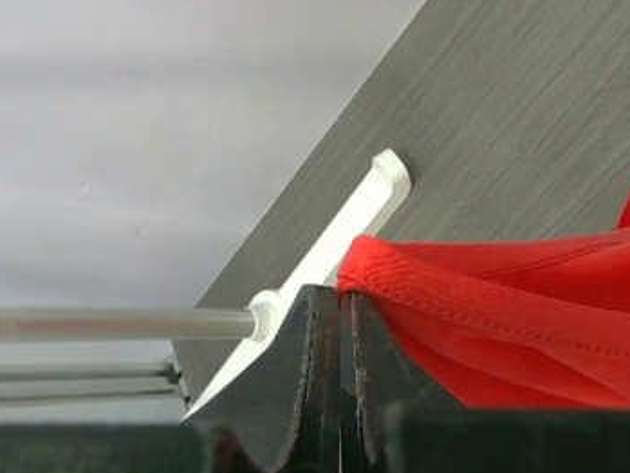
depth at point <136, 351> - 75.4 cm.
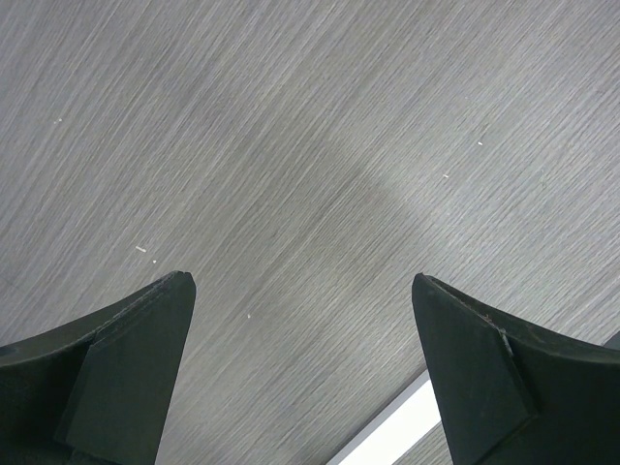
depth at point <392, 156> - 30.2 cm.
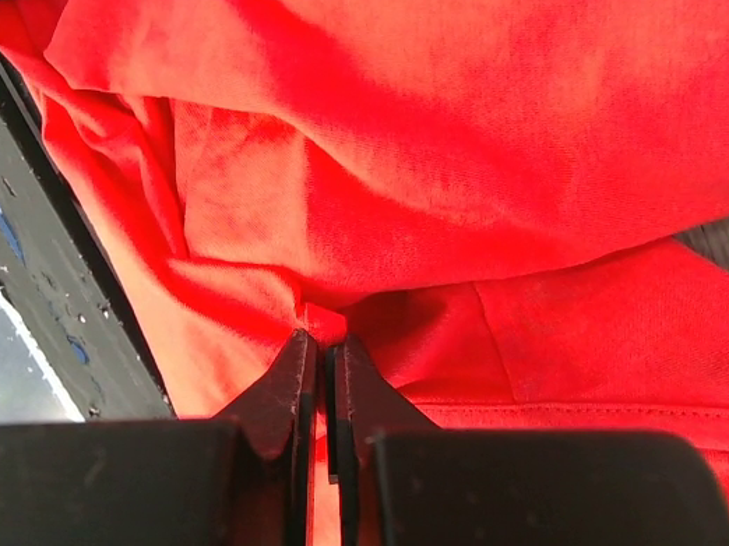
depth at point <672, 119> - 11.8 cm.
